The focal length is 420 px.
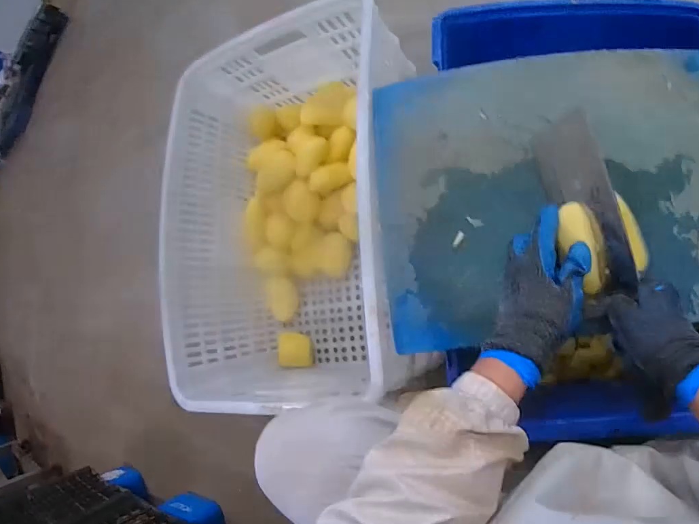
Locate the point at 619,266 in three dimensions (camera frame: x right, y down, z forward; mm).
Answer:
(241, -3, 324)

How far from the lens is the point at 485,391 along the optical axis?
29.6 cm

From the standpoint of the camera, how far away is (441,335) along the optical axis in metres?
0.460

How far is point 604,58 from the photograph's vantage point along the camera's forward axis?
1.295 feet

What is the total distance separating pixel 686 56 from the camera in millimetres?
351

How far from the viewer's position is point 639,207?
0.366 meters

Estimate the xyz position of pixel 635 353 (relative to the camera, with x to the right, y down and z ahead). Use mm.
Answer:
(225, 69, 271)

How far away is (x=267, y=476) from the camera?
15.81 inches

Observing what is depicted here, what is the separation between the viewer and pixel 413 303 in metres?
0.473

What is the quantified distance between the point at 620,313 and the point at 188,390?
2.172ft

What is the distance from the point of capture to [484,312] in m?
0.439

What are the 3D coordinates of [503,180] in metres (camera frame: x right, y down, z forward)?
(0.166, -0.095, 0.441)

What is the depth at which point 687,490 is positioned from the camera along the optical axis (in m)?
0.258

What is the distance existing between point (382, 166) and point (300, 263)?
0.421 m
